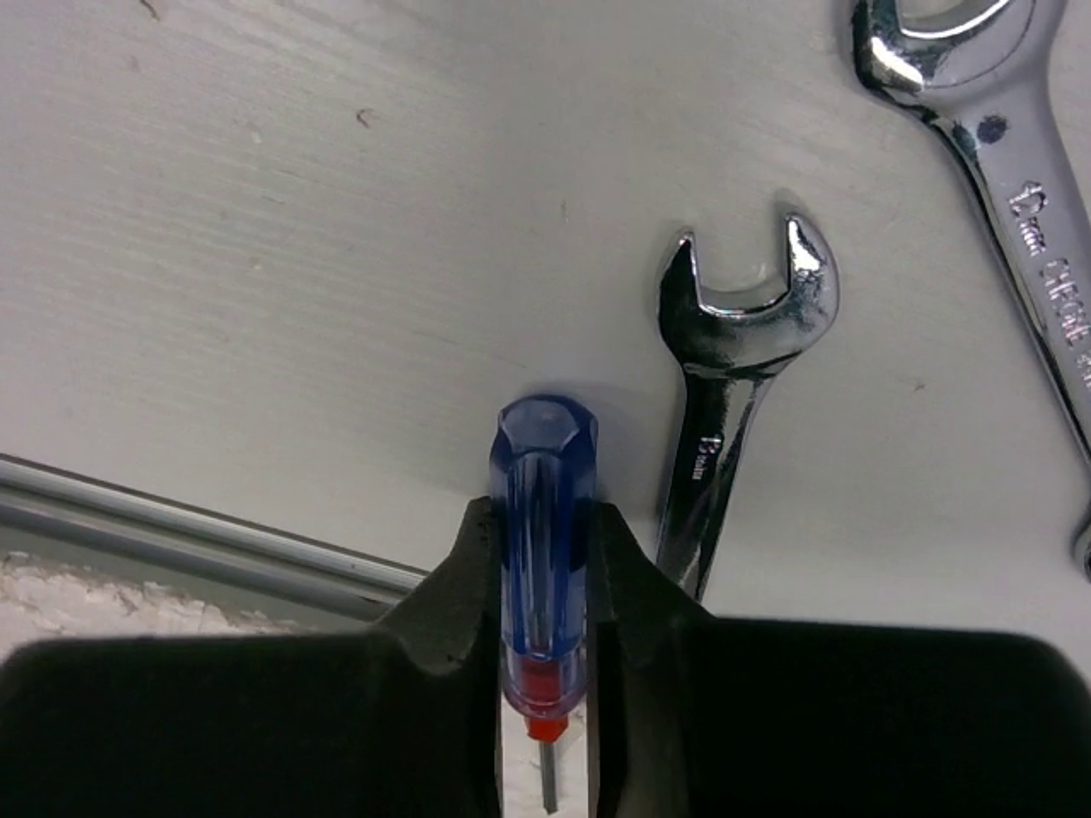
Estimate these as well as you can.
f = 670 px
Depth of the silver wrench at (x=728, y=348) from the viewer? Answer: 11.5 centimeters
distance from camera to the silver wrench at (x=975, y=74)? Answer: 8.6 centimeters
